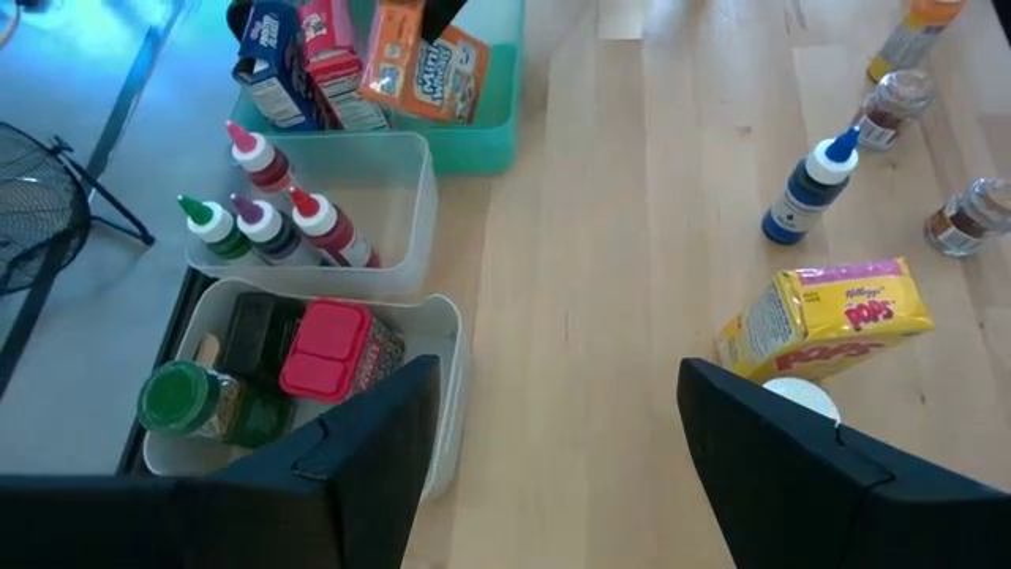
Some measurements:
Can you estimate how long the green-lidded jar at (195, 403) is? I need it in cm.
10.3 cm.
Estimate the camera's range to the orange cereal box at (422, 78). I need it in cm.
40.5 cm.
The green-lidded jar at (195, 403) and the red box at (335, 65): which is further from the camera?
The red box.
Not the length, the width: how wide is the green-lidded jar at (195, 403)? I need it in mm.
39 mm.
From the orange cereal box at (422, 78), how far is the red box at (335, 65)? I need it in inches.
2.6 in.
